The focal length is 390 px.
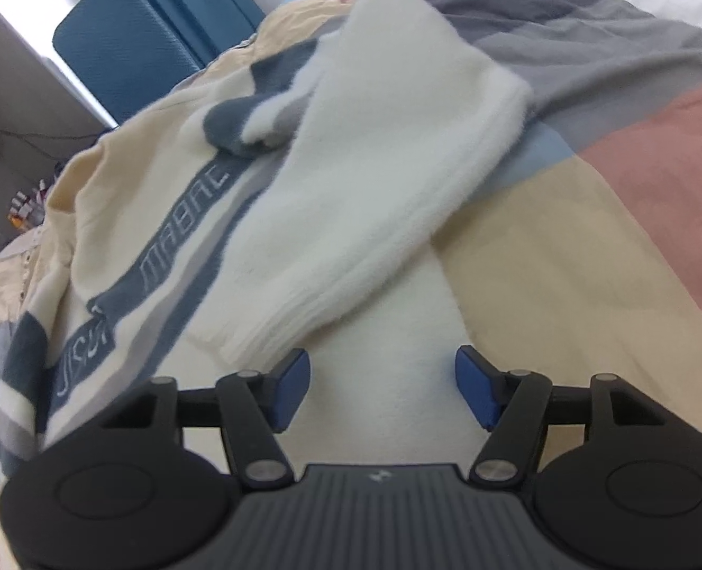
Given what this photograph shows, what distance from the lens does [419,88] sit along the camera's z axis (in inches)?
8.13

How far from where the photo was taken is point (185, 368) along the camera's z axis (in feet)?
0.767

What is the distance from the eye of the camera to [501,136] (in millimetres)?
178

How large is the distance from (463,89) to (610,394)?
0.187m

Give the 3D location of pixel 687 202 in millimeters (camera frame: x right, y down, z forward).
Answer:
(169, -40, 141)

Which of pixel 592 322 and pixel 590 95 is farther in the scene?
pixel 590 95

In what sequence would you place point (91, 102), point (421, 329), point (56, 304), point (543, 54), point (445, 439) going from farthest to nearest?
point (91, 102)
point (56, 304)
point (543, 54)
point (421, 329)
point (445, 439)

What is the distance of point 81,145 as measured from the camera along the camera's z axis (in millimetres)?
1142

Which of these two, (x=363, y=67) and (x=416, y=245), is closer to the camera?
(x=416, y=245)

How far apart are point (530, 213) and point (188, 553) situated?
200mm

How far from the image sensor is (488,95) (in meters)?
0.192

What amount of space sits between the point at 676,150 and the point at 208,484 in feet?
0.821

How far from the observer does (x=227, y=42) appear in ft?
5.399

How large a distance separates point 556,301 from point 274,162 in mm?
212

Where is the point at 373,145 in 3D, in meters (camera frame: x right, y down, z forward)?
(0.012, -0.078, 0.211)

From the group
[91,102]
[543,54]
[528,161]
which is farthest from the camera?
[91,102]

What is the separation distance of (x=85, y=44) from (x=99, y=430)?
4.781 ft

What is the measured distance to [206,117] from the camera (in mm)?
327

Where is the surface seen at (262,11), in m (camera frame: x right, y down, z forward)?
(-0.495, -1.416, 1.666)

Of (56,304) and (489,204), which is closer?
(489,204)

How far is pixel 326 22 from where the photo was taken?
372 millimetres

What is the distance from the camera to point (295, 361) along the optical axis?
0.125 metres

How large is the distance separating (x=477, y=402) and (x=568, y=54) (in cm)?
25.9
